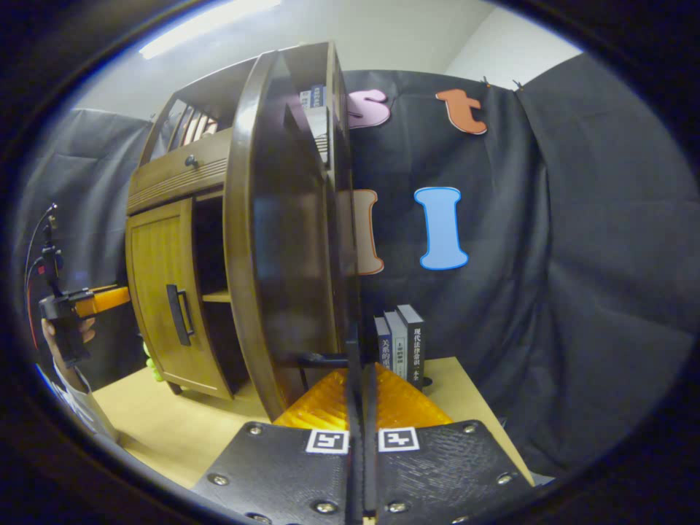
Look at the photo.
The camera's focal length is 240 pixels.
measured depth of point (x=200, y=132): 69 cm.
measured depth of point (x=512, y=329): 73 cm.
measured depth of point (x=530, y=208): 68 cm.
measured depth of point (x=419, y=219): 77 cm.
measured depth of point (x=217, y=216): 52 cm.
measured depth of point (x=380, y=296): 80 cm.
